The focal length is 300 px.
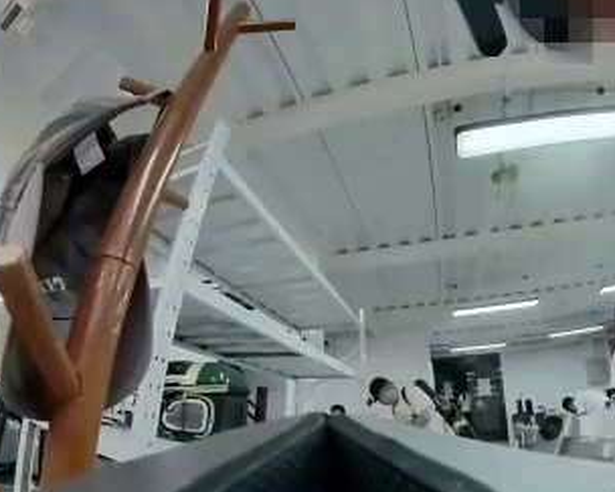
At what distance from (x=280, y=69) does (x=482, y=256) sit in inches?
116.73

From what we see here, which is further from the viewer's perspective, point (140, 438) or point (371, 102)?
point (371, 102)

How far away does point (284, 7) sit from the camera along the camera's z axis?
1.36 m

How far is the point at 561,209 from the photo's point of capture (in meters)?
2.47

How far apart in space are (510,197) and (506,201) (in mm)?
56

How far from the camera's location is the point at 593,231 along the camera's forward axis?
2.53 metres

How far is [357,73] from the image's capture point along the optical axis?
1.66 m

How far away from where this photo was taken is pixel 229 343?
1.27 meters

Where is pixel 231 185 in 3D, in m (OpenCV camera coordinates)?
(-0.251, -0.202, 0.997)

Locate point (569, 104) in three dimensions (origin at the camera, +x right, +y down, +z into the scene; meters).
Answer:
(1.728, -0.991, 1.563)

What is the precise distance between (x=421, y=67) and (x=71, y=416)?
6.541 feet

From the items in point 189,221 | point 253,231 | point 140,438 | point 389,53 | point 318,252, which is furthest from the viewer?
point 318,252

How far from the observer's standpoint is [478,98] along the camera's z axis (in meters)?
1.69

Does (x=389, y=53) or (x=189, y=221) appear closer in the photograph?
(x=189, y=221)

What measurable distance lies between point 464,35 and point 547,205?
1965mm

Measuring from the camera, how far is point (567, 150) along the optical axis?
74.45 inches

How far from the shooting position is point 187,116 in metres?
0.28
